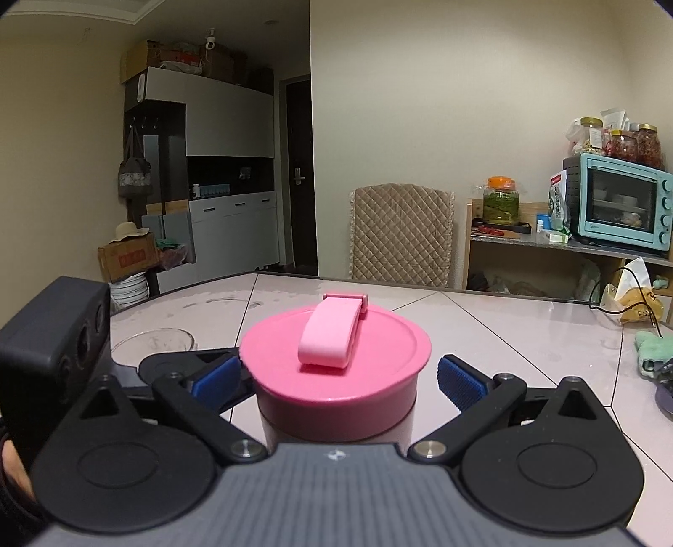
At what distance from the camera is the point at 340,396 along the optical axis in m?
0.112

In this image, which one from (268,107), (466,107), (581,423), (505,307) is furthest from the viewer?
(268,107)

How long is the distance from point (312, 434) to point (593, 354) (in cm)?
43.2

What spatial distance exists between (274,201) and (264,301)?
275.6 centimetres

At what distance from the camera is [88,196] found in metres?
1.608

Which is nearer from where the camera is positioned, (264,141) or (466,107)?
(466,107)

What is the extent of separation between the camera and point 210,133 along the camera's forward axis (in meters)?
2.225

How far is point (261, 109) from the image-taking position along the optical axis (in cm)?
270.4

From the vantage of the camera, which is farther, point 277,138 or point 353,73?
point 277,138

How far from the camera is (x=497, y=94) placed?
3.351ft

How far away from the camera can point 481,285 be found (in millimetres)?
1096

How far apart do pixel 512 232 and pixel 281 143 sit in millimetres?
2680

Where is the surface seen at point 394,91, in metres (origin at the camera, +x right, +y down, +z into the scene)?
(0.251, -0.865, 1.202)

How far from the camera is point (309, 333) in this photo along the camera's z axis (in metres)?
0.135

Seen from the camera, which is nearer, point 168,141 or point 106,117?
point 106,117

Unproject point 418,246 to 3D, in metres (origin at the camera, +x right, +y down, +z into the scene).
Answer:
(0.321, -0.150, 1.225)

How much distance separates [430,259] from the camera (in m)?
1.216

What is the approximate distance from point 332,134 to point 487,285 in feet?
3.209

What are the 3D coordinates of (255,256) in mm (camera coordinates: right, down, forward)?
(-799, -273, 2954)

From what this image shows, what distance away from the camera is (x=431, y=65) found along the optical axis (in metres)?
1.095

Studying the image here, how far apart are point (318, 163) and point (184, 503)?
156.5cm

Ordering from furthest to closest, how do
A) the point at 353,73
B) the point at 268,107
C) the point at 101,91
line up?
1. the point at 268,107
2. the point at 101,91
3. the point at 353,73

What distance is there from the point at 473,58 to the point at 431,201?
27.79 inches
